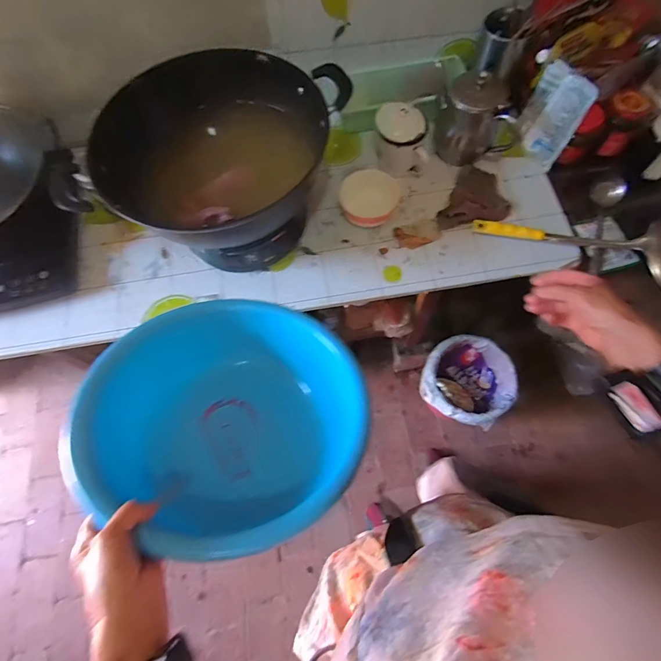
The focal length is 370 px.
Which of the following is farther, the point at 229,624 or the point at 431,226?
the point at 229,624

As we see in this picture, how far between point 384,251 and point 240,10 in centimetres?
53.5

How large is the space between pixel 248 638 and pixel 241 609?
0.251 feet

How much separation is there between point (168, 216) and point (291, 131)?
25.5 centimetres

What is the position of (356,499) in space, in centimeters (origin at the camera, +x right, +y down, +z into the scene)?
(8.8, 55.9, 122.3)

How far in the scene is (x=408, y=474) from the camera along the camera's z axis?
49.55 inches

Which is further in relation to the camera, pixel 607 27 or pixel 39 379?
pixel 39 379

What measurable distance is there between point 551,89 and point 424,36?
0.277 meters

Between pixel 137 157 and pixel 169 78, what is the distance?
12.7cm

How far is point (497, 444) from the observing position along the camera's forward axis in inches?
49.28

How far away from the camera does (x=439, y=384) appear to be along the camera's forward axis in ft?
3.704

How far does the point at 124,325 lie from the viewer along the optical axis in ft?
2.360

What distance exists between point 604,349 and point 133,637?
0.531m

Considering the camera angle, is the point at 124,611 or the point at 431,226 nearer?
the point at 124,611

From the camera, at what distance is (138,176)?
592 millimetres

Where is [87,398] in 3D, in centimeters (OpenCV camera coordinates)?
(-28.1, 7.8, 42.7)

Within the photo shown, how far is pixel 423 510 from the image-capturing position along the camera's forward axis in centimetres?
40.0

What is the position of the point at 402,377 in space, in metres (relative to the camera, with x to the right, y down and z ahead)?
(0.260, 0.172, 1.339)

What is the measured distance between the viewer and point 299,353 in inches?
23.20

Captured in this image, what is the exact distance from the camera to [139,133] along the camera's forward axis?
568 mm

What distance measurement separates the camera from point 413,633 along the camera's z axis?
0.724 ft

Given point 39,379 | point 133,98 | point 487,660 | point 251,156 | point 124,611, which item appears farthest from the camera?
point 39,379

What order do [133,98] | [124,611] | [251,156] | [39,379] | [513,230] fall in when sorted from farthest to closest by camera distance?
[39,379]
[513,230]
[251,156]
[133,98]
[124,611]
